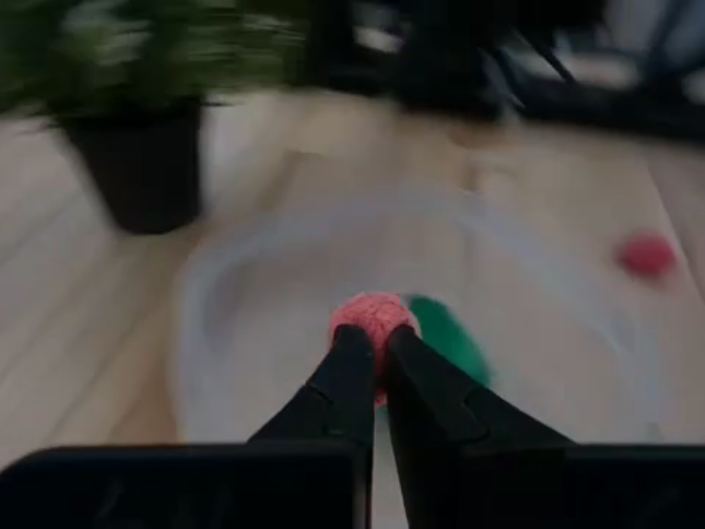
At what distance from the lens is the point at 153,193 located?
272mm

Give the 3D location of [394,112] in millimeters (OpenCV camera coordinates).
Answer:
(37, -138, 434)

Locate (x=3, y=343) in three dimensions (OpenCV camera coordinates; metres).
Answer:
(-0.171, 0.039, 0.224)

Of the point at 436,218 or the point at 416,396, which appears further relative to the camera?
the point at 436,218

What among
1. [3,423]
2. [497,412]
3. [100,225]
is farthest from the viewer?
[100,225]

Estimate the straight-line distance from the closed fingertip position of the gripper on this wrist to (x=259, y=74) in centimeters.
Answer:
14.8

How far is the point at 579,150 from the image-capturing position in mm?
408

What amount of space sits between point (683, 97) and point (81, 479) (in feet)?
1.836

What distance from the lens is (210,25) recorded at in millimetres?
194

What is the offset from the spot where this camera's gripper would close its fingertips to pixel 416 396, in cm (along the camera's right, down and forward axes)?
(0.5, 0.1, -3.5)

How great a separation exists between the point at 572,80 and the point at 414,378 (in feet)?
1.537

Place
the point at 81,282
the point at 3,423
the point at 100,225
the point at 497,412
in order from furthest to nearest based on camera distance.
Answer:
the point at 100,225 → the point at 81,282 → the point at 3,423 → the point at 497,412

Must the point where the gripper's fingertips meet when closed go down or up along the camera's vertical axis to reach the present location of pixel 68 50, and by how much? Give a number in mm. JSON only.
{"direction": "up", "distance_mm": 104}

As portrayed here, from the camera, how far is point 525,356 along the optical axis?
244 millimetres

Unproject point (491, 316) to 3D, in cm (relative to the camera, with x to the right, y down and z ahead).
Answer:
(7.5, 2.8, 26.1)

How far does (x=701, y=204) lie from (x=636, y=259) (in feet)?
0.373

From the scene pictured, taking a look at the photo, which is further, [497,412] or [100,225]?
[100,225]

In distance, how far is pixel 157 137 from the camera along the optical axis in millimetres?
246

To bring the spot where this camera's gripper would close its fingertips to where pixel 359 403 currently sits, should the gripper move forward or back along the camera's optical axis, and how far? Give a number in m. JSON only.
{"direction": "back", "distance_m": 0.041}

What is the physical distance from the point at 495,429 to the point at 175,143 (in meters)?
0.242

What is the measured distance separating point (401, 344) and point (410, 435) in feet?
0.063

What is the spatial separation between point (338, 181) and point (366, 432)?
0.298m

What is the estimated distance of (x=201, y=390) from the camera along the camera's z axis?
0.213m

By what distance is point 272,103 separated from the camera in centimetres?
43.0

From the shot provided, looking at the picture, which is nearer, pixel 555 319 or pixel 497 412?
pixel 497 412

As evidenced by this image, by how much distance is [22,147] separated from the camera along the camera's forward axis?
351 millimetres

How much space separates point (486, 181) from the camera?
1.188 feet
